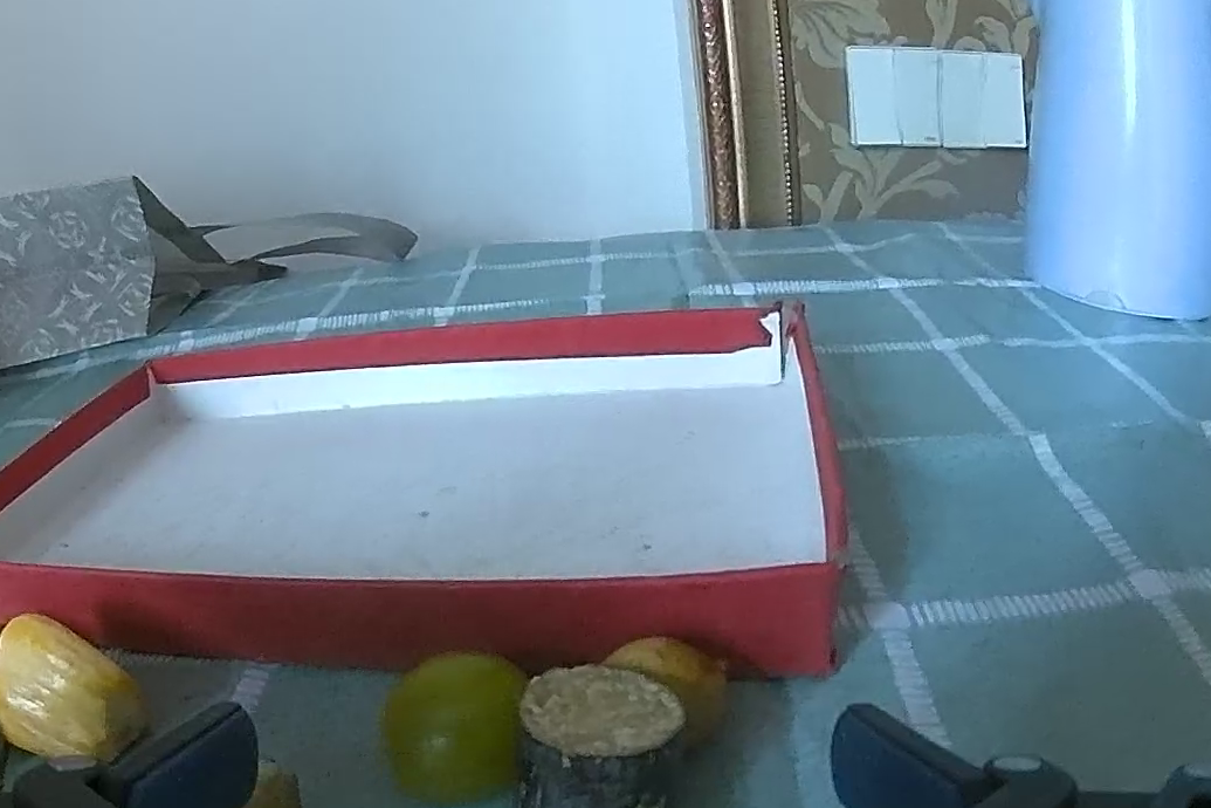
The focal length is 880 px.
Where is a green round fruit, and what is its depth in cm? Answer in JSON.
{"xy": [453, 730], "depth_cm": 18.1}
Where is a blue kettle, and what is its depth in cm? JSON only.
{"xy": [1143, 120], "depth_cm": 38.7}
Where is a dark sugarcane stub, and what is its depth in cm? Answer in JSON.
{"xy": [599, 768], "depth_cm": 15.6}
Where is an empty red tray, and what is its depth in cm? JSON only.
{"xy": [382, 604], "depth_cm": 22.2}
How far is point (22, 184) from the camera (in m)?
0.81
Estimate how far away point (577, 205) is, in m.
0.81
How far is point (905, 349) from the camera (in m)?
0.41
